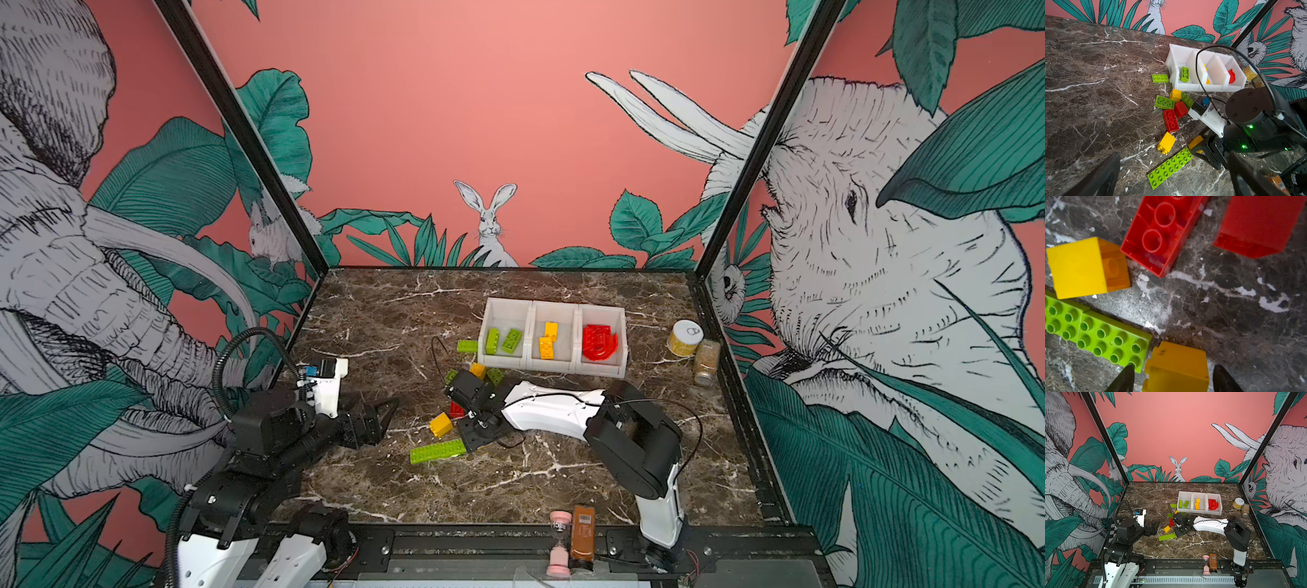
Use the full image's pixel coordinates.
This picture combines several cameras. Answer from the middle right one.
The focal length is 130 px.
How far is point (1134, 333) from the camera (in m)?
0.108
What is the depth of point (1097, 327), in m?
0.112
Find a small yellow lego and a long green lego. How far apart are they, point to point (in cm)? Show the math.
Small yellow lego: at (1177, 376), depth ≈ 7.9 cm
Long green lego: at (1082, 326), depth ≈ 11.1 cm
Difference across the image ≈ 8.3 cm
Depth difference = 11.1 − 7.9 = 3.2 cm
Distance = √(difference across the image² + depth difference²) = √(8.3² + 3.2²) = 8.9 cm
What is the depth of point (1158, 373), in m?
0.080
